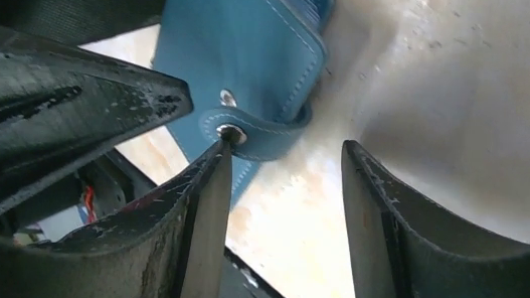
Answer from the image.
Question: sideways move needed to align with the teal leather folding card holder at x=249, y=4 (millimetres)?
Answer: Approximately 12 mm to the left.

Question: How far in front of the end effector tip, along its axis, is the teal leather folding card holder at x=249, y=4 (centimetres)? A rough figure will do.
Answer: About 3 cm, forward only.

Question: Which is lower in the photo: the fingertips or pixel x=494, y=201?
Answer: Pixel x=494, y=201 is lower in the photo.

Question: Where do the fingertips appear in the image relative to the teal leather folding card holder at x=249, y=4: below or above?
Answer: The fingertips appear below the teal leather folding card holder at x=249, y=4 in the image.

